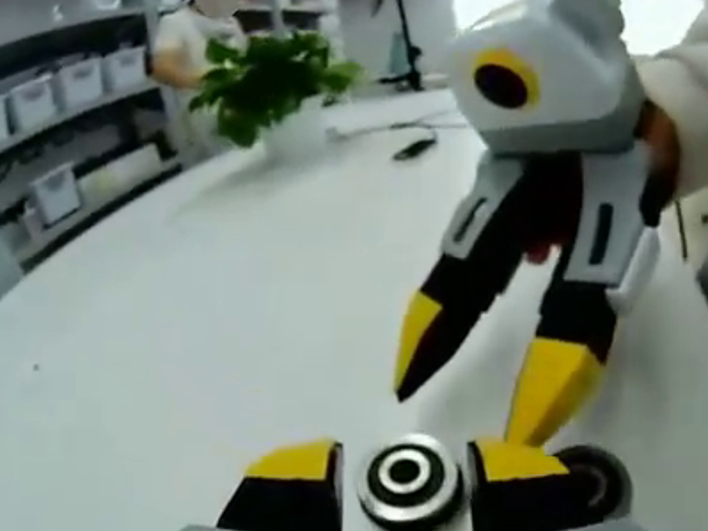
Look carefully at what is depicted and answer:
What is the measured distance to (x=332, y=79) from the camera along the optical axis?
674mm

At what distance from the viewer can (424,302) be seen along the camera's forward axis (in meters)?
0.17

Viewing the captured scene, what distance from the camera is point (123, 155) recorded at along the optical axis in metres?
2.25

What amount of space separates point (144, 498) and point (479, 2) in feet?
17.47

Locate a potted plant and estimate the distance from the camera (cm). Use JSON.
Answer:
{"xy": [265, 82], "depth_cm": 65.3}

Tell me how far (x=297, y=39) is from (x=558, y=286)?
0.74m

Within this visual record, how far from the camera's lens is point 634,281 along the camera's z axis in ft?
0.33

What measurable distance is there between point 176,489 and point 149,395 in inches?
3.63

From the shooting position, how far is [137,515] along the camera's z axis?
0.483 feet

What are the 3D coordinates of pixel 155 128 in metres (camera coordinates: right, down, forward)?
(-1.523, -1.012, 2.438)

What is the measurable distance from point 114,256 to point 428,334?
1.920 ft

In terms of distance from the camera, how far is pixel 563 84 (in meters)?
0.11

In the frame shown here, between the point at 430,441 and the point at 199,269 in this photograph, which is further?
the point at 199,269

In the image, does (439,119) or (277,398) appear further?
(439,119)

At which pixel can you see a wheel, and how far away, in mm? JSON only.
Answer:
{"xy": [410, 480], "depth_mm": 129}

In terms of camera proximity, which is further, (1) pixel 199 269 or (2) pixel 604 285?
(1) pixel 199 269

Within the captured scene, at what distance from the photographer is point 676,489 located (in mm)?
94

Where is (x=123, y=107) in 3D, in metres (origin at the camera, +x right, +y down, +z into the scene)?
(-1.644, -1.081, 2.117)

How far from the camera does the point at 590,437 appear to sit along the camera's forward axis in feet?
0.44
